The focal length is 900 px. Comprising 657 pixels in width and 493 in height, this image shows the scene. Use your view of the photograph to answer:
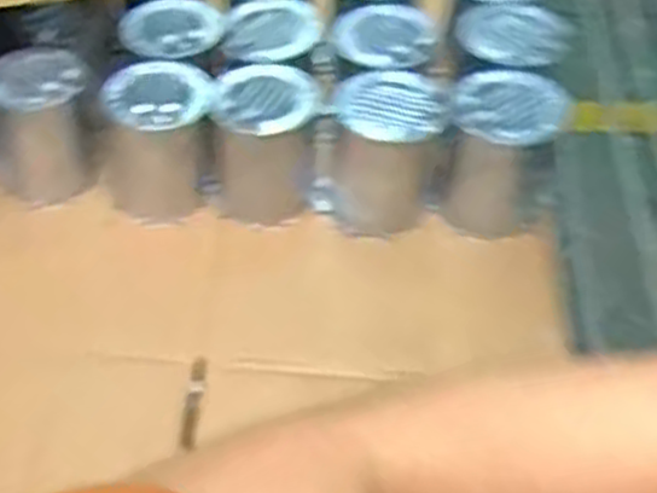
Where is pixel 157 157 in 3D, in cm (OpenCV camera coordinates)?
(-15.5, -8.0, 79.9)

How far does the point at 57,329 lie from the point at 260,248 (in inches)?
8.37

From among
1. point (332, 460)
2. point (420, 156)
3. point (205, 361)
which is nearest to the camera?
point (332, 460)

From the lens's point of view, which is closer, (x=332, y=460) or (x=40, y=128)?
(x=332, y=460)

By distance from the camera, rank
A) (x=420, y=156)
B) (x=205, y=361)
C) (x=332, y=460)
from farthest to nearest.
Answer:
(x=420, y=156), (x=205, y=361), (x=332, y=460)

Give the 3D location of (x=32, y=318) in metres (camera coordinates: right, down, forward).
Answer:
(-0.227, 0.055, 0.658)

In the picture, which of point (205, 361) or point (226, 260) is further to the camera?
point (226, 260)

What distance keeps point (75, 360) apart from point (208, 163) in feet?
0.733

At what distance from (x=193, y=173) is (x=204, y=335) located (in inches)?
6.21

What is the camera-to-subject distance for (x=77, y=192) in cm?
83.7

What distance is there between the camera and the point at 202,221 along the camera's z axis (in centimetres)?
80.9

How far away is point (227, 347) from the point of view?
72.3 cm

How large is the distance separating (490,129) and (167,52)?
276 millimetres

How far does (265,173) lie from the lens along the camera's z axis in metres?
0.816

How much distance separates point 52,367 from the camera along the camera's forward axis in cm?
65.6

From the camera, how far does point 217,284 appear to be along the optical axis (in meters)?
0.769

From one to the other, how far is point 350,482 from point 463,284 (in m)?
0.477

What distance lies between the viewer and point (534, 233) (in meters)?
0.794

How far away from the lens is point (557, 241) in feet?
2.591

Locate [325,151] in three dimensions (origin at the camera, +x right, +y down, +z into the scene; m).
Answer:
(-0.006, -0.084, 0.819)

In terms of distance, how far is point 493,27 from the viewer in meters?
0.834
